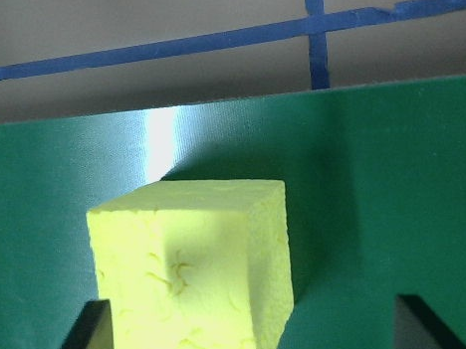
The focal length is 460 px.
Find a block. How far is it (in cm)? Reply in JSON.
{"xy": [188, 291], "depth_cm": 16.2}
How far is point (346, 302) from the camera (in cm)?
19.6
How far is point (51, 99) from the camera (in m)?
0.321
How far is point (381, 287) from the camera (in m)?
0.191
